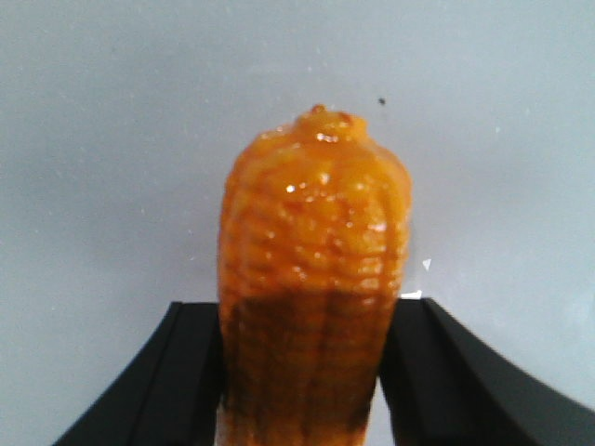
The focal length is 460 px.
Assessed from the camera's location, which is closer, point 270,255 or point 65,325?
point 270,255

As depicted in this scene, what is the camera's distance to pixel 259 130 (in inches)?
4.89

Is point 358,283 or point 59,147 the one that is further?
point 59,147

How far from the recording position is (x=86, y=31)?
11.9 cm

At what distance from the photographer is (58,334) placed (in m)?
0.144

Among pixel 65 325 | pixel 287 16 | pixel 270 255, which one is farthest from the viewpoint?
pixel 65 325

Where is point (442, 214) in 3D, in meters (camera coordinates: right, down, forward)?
(0.041, 0.001, 0.128)

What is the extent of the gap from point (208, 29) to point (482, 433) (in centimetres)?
10.7

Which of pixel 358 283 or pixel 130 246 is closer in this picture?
pixel 358 283

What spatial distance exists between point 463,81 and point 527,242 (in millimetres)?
49

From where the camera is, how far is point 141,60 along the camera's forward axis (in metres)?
0.121

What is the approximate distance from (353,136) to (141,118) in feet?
0.211

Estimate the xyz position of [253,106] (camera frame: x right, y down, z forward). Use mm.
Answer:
(-11, -28, 123)

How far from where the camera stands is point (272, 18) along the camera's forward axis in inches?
4.58

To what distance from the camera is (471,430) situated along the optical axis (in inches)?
3.02

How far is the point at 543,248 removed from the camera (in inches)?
5.12

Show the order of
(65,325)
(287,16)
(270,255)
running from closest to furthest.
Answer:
(270,255)
(287,16)
(65,325)

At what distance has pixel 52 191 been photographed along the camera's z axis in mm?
131

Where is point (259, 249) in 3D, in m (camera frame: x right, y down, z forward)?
(-0.007, 0.007, 0.087)

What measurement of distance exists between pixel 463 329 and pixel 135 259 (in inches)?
3.63

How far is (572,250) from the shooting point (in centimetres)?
13.0

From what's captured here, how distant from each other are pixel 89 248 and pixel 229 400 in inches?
2.55
